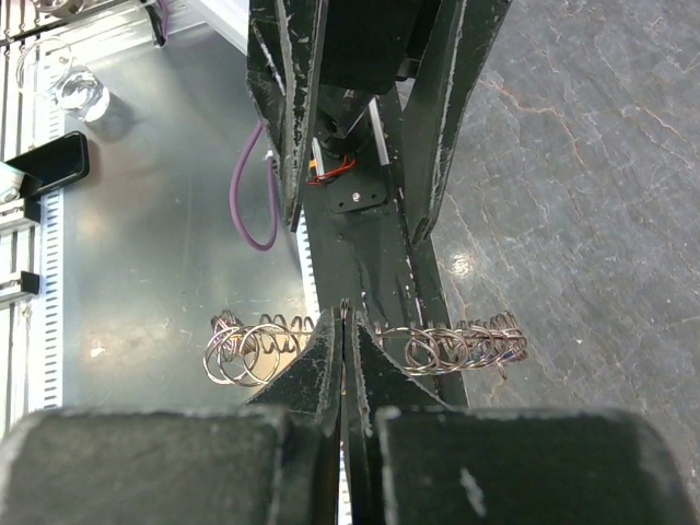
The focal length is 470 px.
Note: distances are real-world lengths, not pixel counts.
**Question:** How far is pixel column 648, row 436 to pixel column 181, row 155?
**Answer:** They're about 683 millimeters apart.

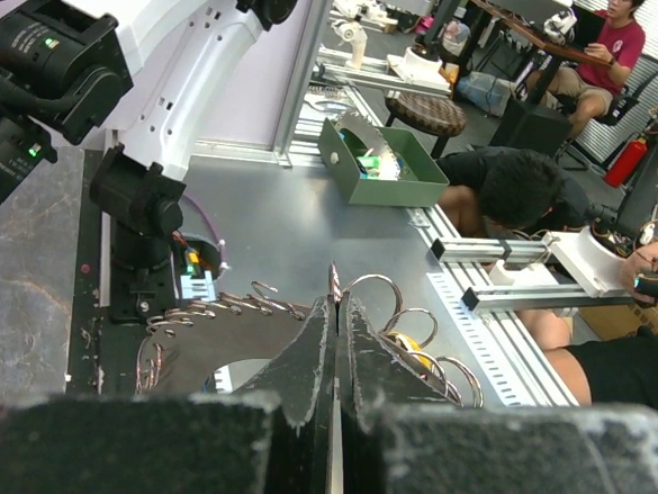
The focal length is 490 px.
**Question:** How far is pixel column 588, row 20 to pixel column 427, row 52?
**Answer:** They're about 2185 millimeters apart.

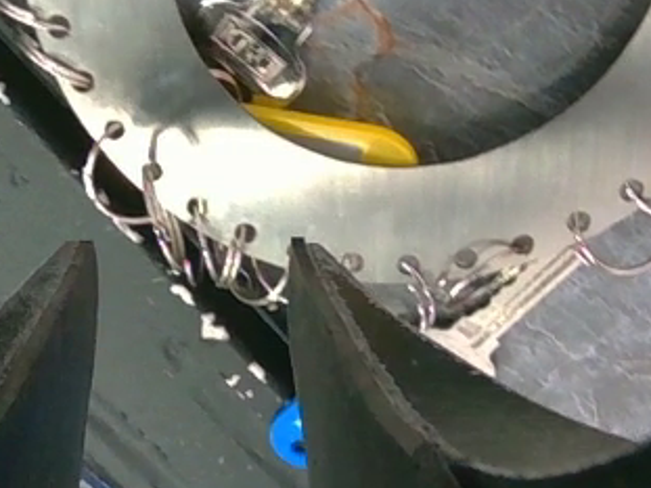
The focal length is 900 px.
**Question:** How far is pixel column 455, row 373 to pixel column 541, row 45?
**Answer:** They're about 98 millimeters apart.

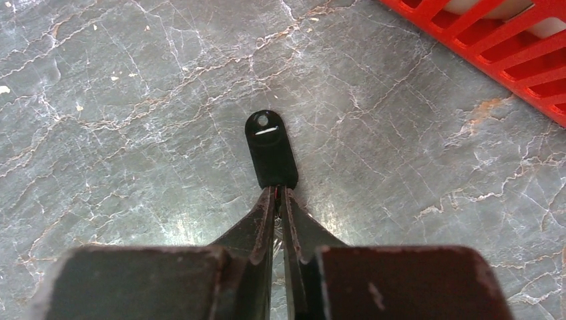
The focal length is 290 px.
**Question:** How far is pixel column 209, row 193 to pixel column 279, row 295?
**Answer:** They're about 67 millimeters apart.

